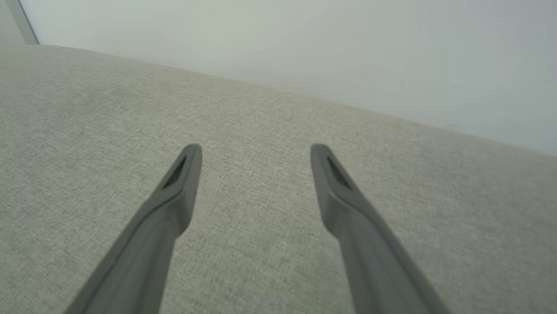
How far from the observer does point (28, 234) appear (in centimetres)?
14.4

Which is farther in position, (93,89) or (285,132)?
(93,89)

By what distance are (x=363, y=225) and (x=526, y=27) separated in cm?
40.5

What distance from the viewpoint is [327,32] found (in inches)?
16.19

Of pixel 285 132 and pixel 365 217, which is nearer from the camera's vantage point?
pixel 365 217

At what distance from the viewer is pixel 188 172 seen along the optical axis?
91mm

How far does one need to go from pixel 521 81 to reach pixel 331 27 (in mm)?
256

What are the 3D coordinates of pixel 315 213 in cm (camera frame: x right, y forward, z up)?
(2.2, 17.2, -3.4)

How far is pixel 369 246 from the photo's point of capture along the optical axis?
0.232ft

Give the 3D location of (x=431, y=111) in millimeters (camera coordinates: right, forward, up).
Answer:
(230, 428, 69)

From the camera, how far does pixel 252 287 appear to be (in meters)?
0.14

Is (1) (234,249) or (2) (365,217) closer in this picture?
(2) (365,217)

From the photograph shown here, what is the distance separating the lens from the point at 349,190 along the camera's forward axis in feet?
0.28

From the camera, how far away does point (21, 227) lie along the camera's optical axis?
147 mm

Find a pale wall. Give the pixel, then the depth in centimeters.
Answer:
[288,9], 41.0 centimeters

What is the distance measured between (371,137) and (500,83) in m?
0.26

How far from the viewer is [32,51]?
14.63 inches

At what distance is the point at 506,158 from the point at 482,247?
0.12 meters
